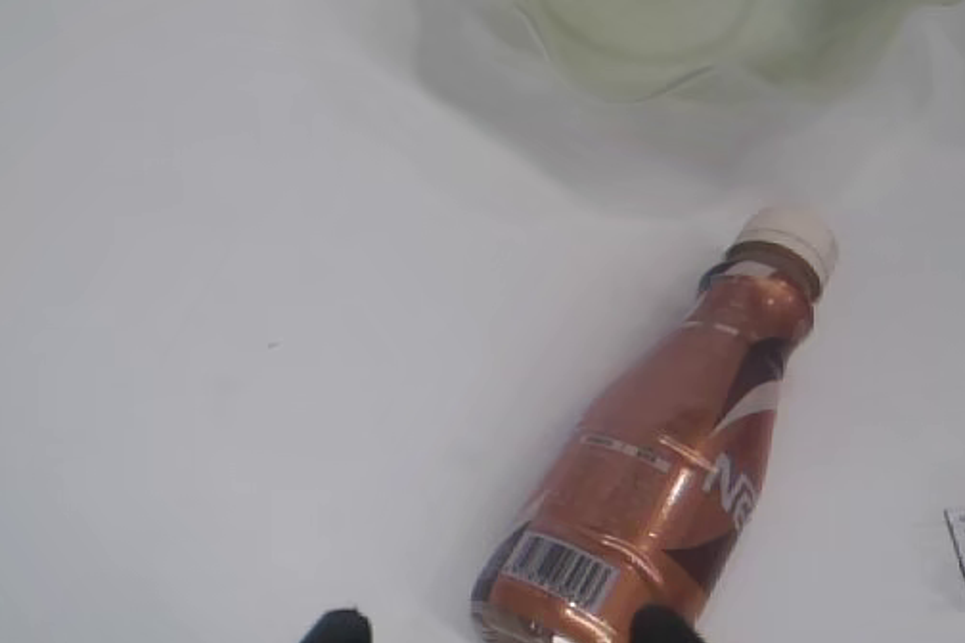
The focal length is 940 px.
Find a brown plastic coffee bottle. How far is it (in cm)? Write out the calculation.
Pixel: (632, 521)
Edges: (601, 396), (756, 497)
Span in the image = √((756 − 601)² + (497 − 396)²) = 185 px
Real span ≈ 5.1 cm
Distance from the camera = focal length × real span ÷ span in the image = 940 × 5.1 ÷ 185 = 25.9 cm
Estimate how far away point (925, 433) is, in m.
0.322
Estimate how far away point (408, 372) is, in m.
0.311
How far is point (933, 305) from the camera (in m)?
0.340
